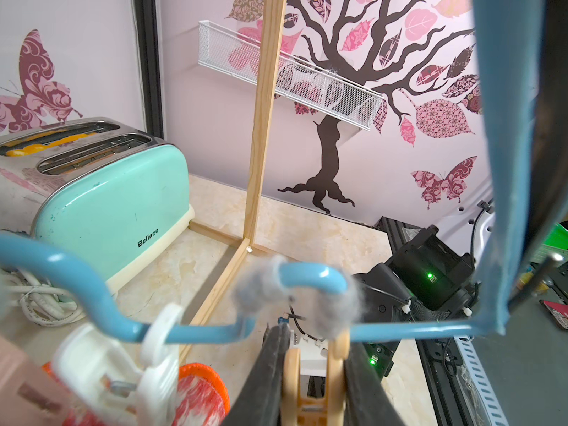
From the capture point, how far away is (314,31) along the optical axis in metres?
0.535

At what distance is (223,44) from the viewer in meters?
0.586

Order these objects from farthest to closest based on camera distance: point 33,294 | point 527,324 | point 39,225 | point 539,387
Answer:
point 527,324, point 539,387, point 33,294, point 39,225

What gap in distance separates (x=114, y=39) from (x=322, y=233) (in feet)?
2.091

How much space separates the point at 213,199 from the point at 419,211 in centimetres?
64.2

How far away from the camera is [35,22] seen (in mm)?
409

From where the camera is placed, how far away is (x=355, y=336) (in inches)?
4.83

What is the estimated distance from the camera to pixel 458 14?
46.4 centimetres

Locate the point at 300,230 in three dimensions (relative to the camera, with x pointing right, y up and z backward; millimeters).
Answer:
(48, -43, -651)

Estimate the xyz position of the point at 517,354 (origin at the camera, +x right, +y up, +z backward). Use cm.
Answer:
(50.9, -29.0, -47.7)

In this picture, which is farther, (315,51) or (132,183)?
(315,51)

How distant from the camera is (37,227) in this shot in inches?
11.92

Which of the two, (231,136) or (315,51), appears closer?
(315,51)

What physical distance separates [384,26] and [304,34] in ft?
0.601

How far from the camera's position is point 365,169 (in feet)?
2.298

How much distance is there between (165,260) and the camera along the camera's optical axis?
49.6cm

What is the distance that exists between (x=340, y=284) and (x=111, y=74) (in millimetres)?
709

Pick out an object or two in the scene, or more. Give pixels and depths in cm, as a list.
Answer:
- tan clothespin (334, 368): 7.5 cm
